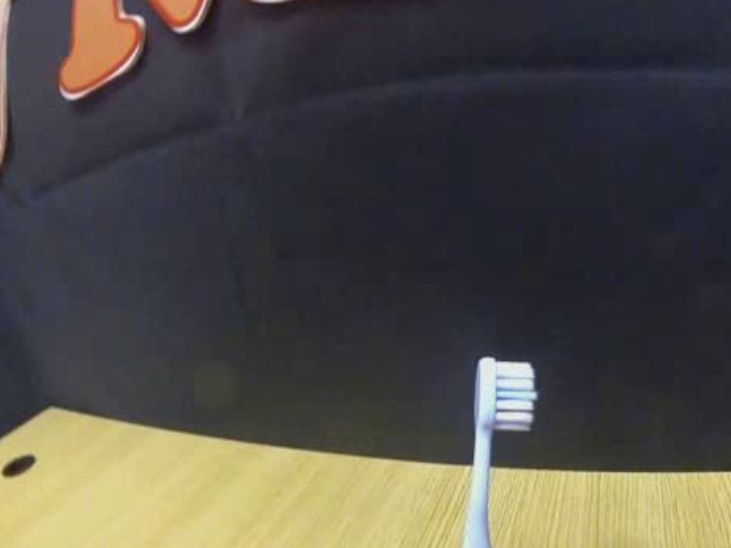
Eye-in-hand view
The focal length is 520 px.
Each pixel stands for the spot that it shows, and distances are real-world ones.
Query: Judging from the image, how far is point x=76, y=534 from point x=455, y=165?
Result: 16.3 in
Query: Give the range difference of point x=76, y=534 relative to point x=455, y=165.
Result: 2.1 in
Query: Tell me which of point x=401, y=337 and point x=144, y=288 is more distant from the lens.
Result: point x=144, y=288
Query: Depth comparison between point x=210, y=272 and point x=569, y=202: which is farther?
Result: point x=210, y=272
